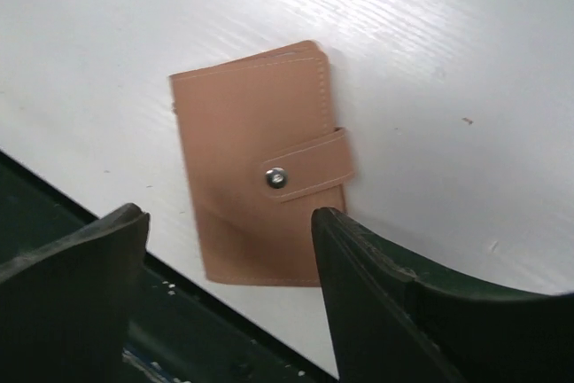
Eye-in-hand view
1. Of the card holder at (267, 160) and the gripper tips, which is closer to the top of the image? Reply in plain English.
The card holder at (267, 160) is closer to the top edge than the gripper tips.
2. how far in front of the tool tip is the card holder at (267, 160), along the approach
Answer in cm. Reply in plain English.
Close to 3.4cm.
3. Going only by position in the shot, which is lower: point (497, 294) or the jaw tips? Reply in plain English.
Point (497, 294) is lower in the shot.
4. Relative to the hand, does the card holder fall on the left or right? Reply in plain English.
Confirmed: right.
